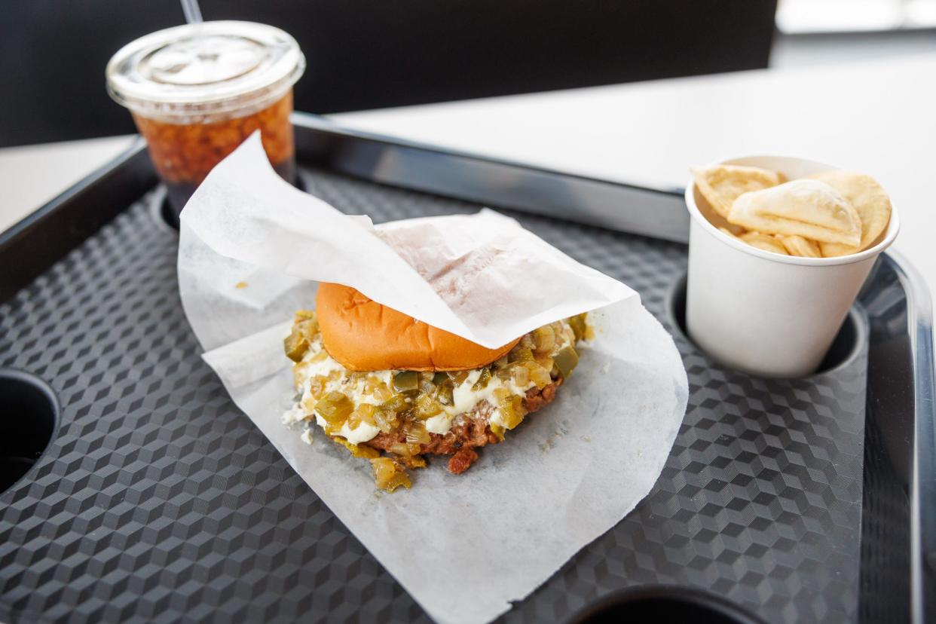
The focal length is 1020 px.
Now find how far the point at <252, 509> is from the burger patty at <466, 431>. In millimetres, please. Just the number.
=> 90
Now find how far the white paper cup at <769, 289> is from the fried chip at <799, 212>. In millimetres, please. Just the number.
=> 34
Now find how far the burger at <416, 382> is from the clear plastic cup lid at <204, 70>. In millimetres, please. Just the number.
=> 196
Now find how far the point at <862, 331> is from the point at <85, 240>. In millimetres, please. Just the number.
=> 395
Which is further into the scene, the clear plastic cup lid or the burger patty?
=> clear plastic cup lid
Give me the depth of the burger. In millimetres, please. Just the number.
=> 413
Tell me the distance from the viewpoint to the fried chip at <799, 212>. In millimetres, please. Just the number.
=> 412
